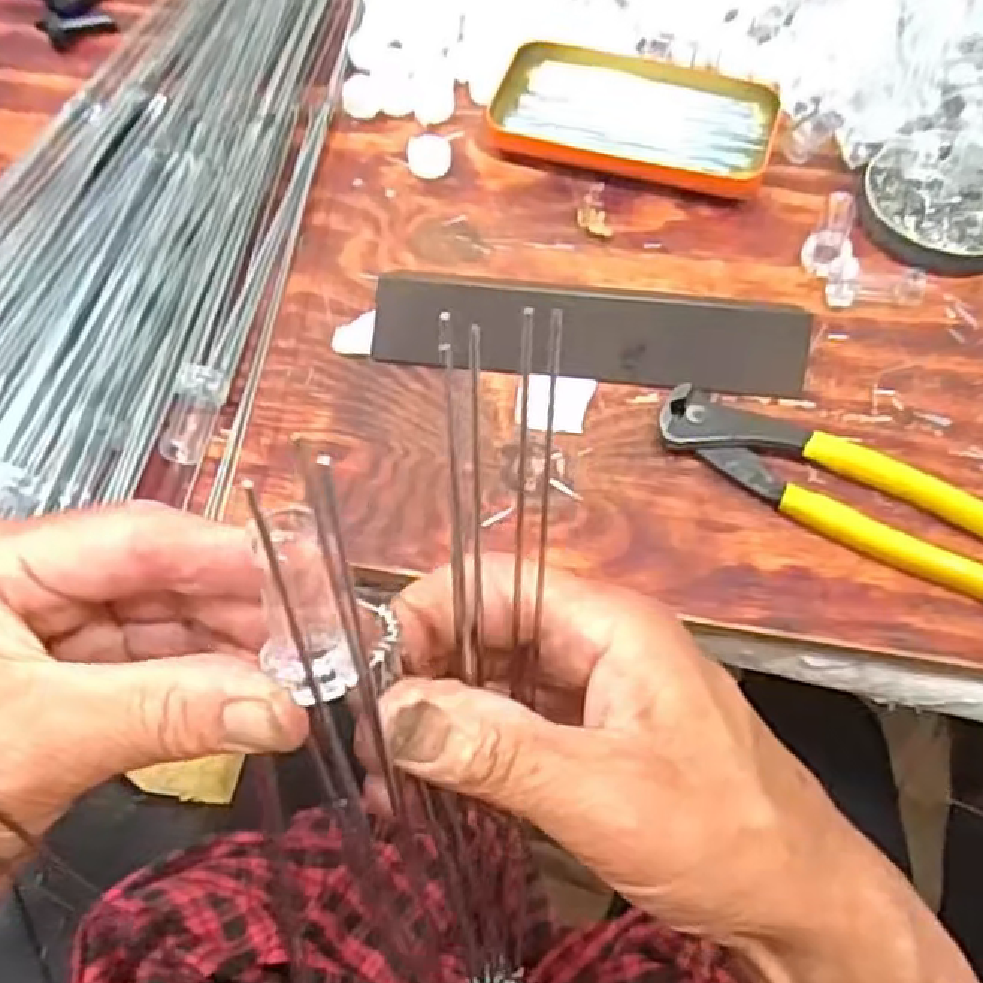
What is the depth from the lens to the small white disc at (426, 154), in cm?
52.0
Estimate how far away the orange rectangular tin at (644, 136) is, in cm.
52.5
